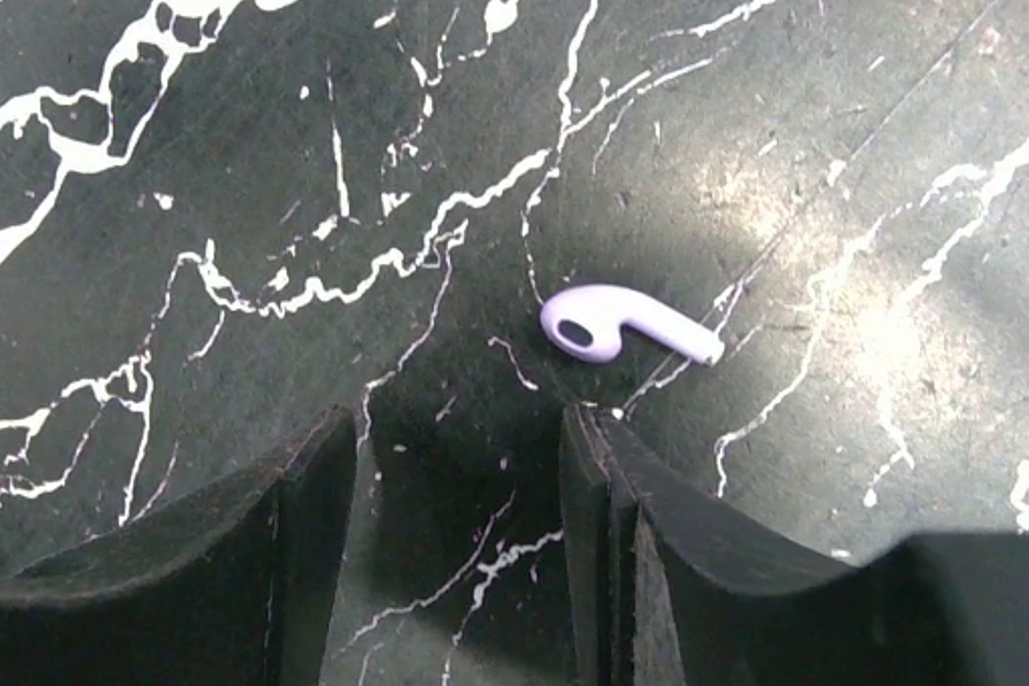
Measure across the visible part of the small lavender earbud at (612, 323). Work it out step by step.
True size ≈ 3.0 cm
Edges: (541, 322), (702, 325)
Apparent size = sqrt((702 - 541)^2 + (325 - 322)^2) = 161 px
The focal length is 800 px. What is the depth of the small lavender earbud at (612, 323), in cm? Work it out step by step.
Distance from the camera = focal length * true size / apparent size = 800 * 3.0 / 161 = 14.9 cm
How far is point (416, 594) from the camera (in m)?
0.164
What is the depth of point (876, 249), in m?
0.140
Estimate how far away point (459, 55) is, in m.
0.155
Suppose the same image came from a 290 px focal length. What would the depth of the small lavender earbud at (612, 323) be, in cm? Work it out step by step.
Distance from the camera = focal length * true size / apparent size = 290 * 3.0 / 161 = 5.4 cm
